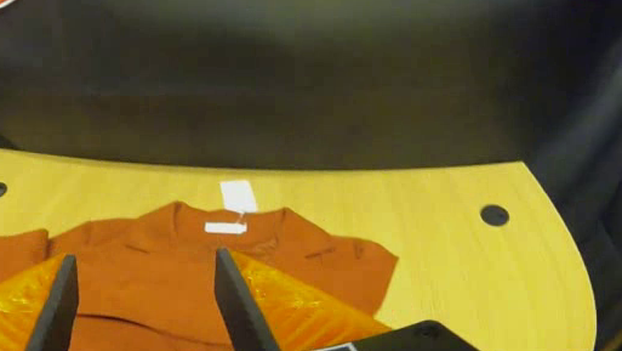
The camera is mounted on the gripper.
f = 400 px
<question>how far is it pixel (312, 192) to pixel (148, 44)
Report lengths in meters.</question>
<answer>Looks like 0.362m.</answer>
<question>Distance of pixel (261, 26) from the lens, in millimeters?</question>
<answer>Close to 463mm.</answer>
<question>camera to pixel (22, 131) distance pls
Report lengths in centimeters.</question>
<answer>Estimated at 56.1cm.</answer>
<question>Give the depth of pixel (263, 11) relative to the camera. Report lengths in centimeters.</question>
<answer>Looks like 45.0cm.</answer>
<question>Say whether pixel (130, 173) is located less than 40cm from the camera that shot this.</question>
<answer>No.</answer>
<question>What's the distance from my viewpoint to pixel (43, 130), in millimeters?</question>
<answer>562mm, roughly.</answer>
